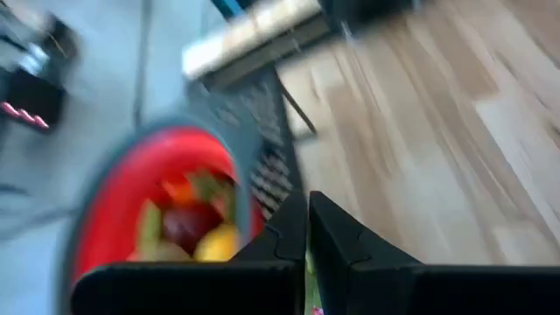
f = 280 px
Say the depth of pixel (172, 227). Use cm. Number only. 24
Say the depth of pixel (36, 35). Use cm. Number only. 310
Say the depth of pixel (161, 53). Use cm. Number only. 236
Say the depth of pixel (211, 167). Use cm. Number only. 25
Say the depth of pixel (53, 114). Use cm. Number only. 273
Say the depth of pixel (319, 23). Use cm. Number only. 49
